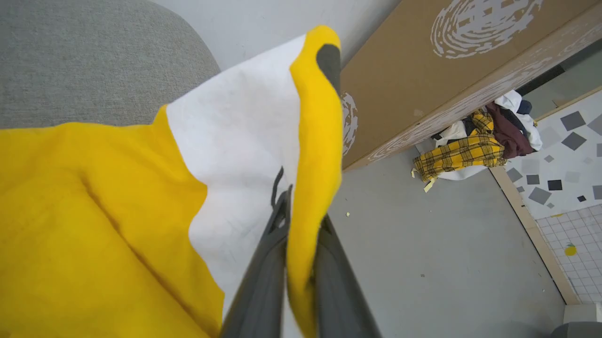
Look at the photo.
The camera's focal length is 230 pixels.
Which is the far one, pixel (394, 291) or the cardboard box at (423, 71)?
Pixel (394, 291).
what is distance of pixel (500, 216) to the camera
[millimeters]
Around 1230 mm.
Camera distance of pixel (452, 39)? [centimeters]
Around 44.1 cm.
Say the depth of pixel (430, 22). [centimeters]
Around 46.1 cm.
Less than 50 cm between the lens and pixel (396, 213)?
No.
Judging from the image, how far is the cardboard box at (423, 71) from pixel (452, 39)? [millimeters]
Around 76 mm.
